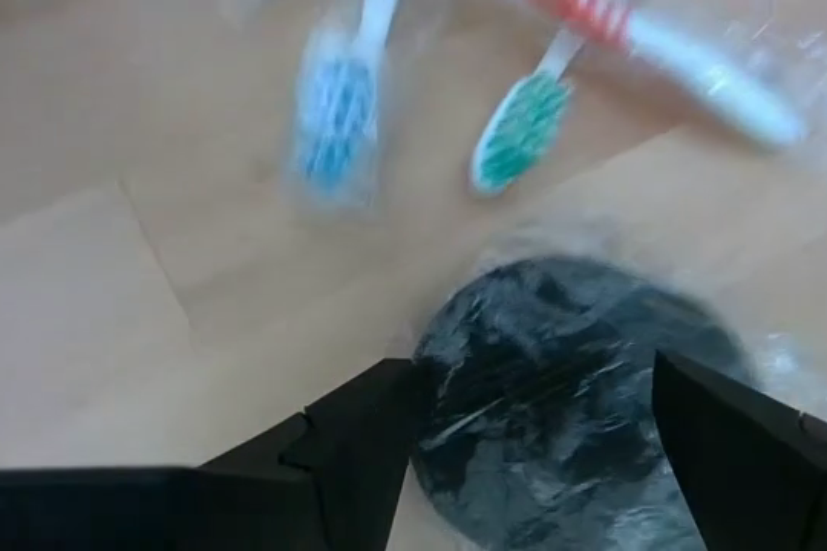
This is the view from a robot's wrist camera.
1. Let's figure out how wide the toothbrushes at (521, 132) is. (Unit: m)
0.015 m.
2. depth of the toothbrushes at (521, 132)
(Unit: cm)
12.3 cm.
